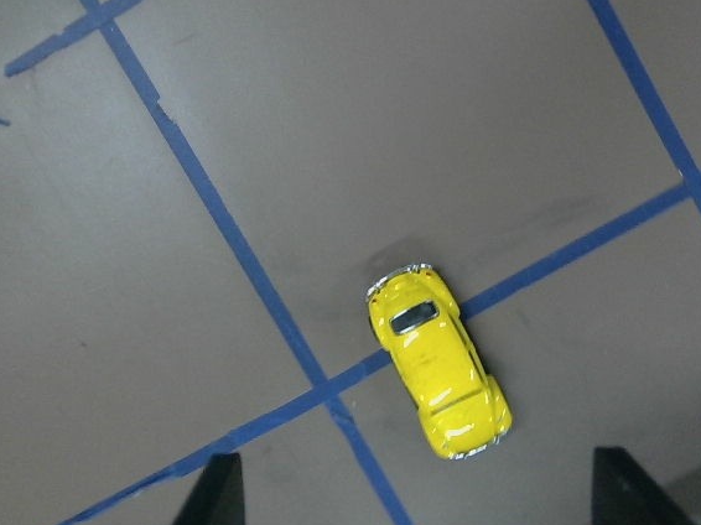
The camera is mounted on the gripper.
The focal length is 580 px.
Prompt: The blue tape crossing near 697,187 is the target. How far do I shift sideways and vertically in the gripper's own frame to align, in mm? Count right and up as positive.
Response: 170, 77

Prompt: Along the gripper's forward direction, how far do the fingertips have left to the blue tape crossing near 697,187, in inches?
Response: 6.8

